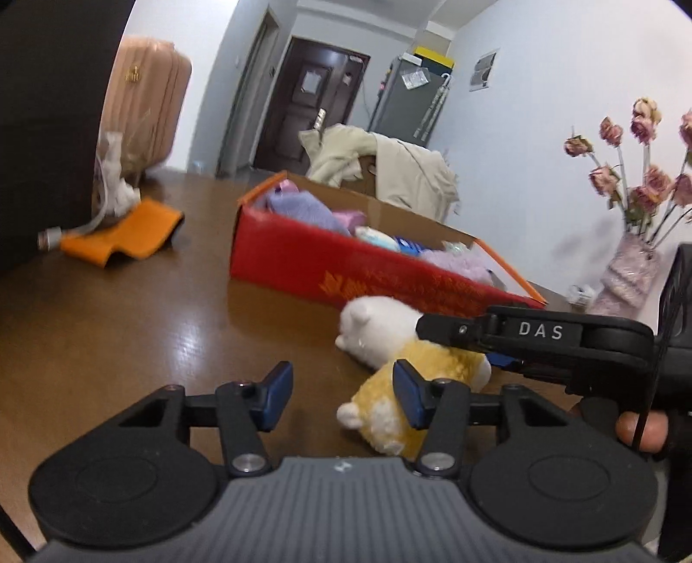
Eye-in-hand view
distance between the surface at (446, 204) and the surface at (319, 532): 46.8in
range to the box at (346, 269): 11.2in
depth to the orange strap at (126, 232): 11.0in
dist the orange strap at (126, 232) to the box at (346, 269): 9.2in
